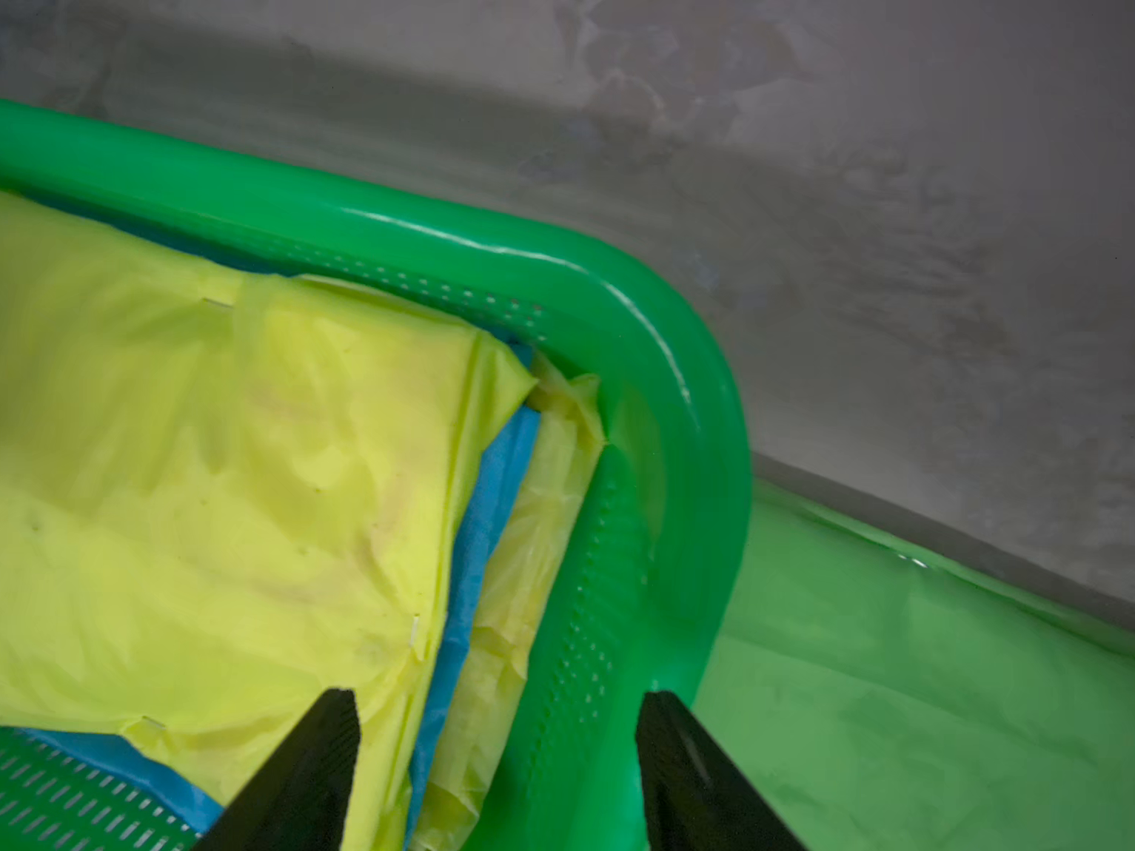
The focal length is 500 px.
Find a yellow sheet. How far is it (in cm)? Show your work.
Location: (212, 436)
Opposite edges: (115, 732), (245, 273)
Size in the image = √((245 - 115)² + (732 - 273)²) = 477 px
Physical size ≈ 17.9 cm
Distance from the camera = focal length × physical size / size in the image = 500 × 17.9 / 477 = 18.8 cm
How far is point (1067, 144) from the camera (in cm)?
18.3
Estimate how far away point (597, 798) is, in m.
0.146
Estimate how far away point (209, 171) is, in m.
0.144
